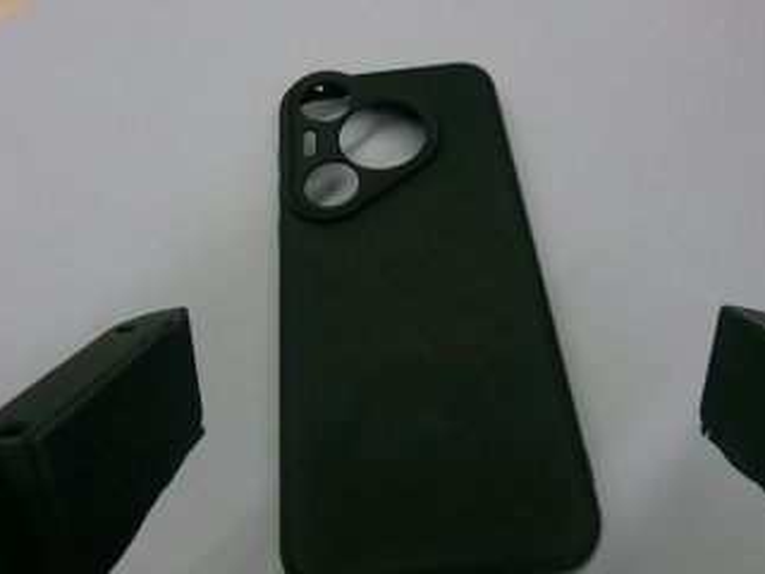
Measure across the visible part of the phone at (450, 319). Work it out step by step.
Physical span: about 7.9 cm
Endpoints: (280, 319), (551, 319)
Apparent span = 551 - 280 = 271 px
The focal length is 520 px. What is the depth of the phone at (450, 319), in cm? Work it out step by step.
Depth = focal length * physical span / apparent span = 520 * 7.9 / 271 = 15.2 cm
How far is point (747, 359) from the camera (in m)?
0.074
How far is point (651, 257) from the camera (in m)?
0.168
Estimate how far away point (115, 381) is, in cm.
6.9
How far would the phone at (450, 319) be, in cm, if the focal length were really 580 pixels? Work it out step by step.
Depth = focal length * physical span / apparent span = 580 * 7.9 / 271 = 16.9 cm
